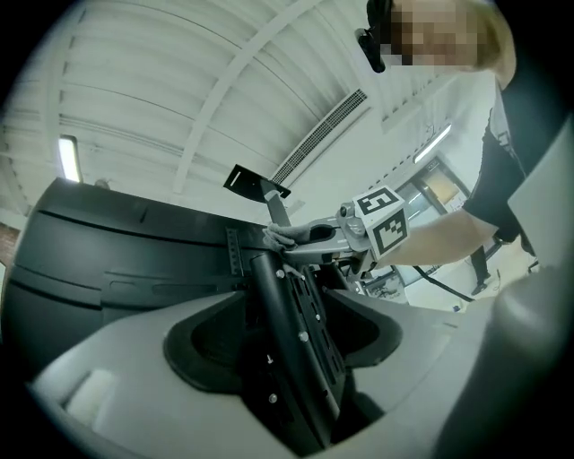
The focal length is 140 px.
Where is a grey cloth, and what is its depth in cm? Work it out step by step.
Pixel: (280, 238)
Endpoints: (263, 236), (309, 239)
Size in the image = √((309 − 263)² + (239 − 236)²) = 46 px
Real size ≈ 7.2 cm
Depth = focal length × real size ÷ size in the image = 140 × 7.2 ÷ 46 = 21.9 cm
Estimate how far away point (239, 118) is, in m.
1.071
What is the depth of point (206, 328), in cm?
6.3
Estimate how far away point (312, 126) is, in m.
1.370
